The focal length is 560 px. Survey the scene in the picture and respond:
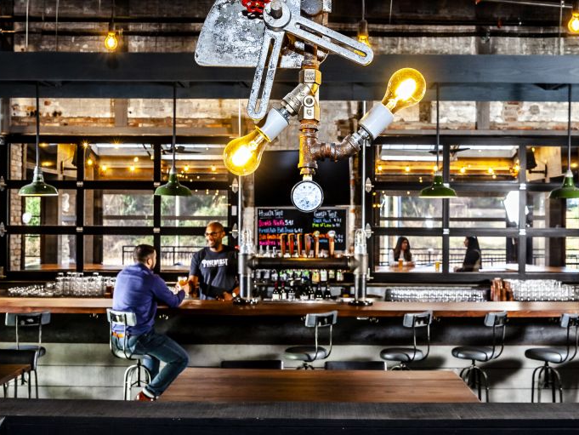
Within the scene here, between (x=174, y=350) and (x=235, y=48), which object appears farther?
(x=174, y=350)

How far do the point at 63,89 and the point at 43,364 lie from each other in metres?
2.41

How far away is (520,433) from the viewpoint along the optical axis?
1481mm

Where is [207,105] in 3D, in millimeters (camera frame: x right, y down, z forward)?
(-1143, -1550, 7892)

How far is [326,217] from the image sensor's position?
7.76m

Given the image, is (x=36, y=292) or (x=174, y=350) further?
(x=36, y=292)

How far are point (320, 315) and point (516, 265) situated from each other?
16.8 feet

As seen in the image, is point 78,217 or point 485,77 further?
point 78,217

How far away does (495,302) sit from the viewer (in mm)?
5173

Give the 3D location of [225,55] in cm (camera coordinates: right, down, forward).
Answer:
(-32, -81, 283)

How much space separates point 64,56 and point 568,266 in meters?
7.30

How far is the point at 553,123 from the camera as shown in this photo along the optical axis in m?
7.72

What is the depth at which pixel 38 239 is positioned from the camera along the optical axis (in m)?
10.7

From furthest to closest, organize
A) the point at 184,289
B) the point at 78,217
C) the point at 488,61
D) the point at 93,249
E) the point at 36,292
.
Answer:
the point at 93,249 > the point at 78,217 > the point at 36,292 > the point at 184,289 > the point at 488,61

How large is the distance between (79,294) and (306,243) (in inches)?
112

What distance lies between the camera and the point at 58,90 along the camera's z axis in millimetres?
4857

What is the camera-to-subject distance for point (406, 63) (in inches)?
166

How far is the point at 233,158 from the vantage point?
9.26 feet

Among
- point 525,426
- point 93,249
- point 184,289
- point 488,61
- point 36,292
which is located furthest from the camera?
point 93,249

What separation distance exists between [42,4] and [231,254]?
4945mm

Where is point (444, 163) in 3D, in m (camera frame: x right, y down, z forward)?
(2.09, -0.72, 7.55)

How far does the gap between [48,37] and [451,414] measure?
8.18 meters

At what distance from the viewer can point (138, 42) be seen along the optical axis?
8.01 meters
